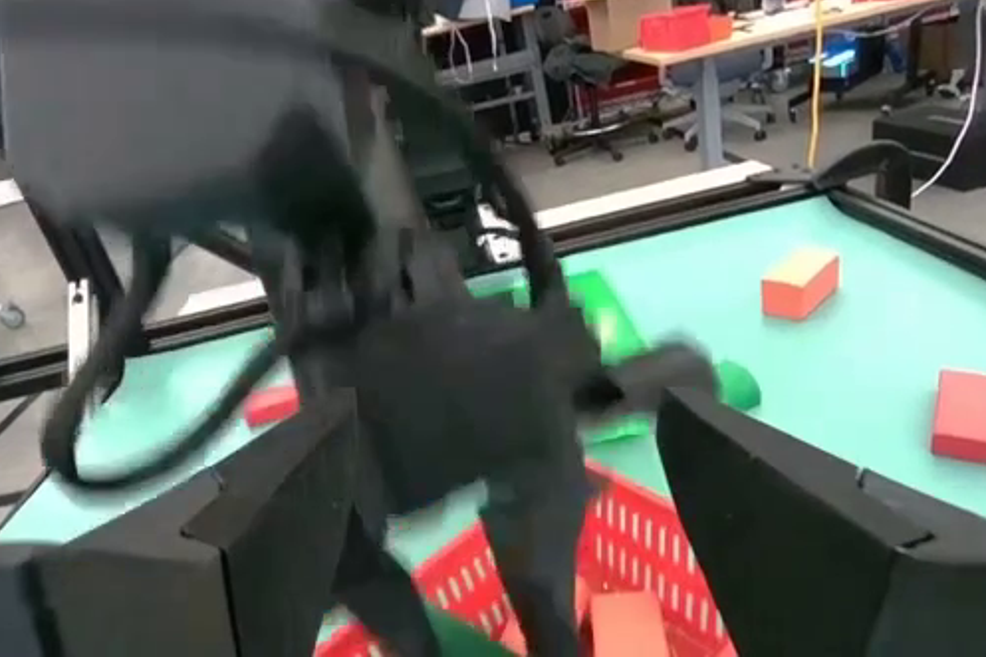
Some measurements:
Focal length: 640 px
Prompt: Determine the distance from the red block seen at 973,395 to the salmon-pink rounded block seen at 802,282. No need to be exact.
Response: That's roughly 13 cm.

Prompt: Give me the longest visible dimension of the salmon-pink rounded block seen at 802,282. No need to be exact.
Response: I'd put the salmon-pink rounded block seen at 802,282 at 7 cm.

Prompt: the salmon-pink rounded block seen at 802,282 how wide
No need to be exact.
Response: Just about 4 cm.

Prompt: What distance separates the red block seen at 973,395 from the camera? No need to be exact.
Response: That's 33 cm.

